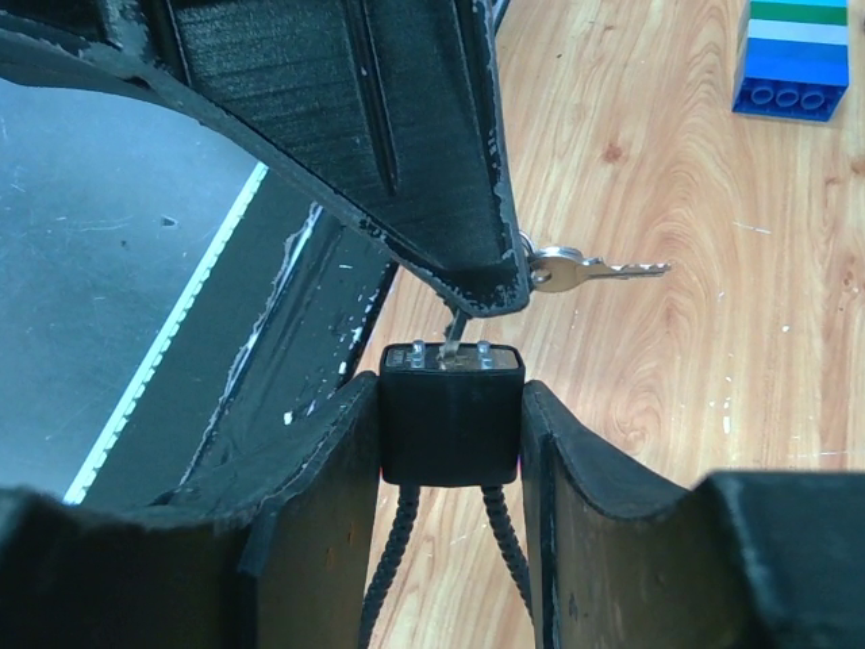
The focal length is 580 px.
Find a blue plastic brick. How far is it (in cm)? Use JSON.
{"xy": [794, 73], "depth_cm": 37.8}
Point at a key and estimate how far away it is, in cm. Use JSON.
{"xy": [562, 269], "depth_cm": 13.0}
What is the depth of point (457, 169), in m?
0.115
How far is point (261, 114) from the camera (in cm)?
10.7
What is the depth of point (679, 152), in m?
0.398
